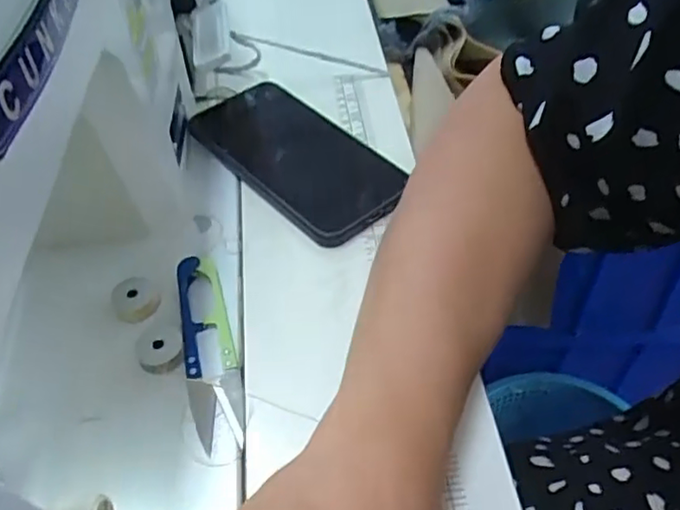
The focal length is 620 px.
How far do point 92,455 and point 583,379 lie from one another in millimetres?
704

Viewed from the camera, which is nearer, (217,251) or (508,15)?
(217,251)

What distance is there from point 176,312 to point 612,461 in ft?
1.058

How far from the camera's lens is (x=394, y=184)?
1.351 feet

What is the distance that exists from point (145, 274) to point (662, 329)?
0.660 m

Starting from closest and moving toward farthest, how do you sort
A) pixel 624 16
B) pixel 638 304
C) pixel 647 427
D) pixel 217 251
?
pixel 624 16 → pixel 217 251 → pixel 647 427 → pixel 638 304

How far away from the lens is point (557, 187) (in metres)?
0.325

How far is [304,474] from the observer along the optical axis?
23.6 centimetres

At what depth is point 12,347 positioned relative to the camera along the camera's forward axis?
32.9 centimetres

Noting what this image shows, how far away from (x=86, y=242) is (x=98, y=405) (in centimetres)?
11.6

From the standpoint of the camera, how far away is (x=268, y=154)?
0.429 m

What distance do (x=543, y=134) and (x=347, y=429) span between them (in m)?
0.178

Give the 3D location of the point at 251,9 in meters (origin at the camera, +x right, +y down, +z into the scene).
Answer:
(-0.098, -0.272, 0.690)

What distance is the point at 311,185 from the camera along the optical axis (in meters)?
0.416

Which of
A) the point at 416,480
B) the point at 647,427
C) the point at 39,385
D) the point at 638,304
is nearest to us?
the point at 416,480

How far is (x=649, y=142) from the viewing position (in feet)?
0.926

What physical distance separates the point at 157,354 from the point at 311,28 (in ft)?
1.807

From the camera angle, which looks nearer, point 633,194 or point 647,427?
point 633,194

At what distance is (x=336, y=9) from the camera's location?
723mm

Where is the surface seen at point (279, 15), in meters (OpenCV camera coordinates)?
(-0.069, -0.276, 0.719)

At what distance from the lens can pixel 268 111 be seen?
1.523ft

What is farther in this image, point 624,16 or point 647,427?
point 647,427

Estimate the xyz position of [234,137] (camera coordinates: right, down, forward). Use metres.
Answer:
(-0.075, -0.084, 0.440)
